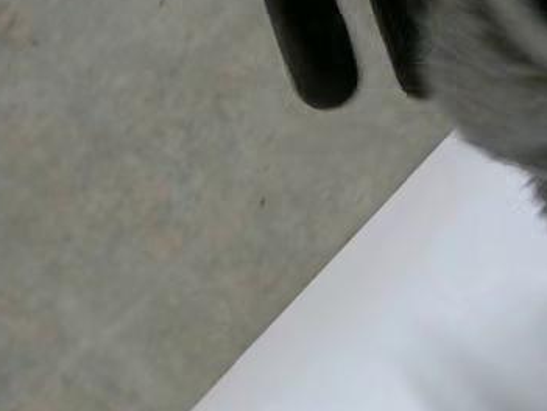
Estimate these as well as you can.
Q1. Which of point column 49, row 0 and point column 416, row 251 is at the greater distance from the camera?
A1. point column 49, row 0

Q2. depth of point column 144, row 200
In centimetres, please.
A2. approximately 66.0 centimeters

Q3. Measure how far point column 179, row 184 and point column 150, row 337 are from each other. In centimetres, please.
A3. approximately 16.5 centimeters

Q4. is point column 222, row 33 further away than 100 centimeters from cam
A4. no

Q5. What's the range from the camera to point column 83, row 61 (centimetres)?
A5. approximately 63.1 centimeters

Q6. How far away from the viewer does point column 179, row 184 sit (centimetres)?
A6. approximately 66.0 centimeters

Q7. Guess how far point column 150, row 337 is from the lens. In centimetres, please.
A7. approximately 68.5 centimeters

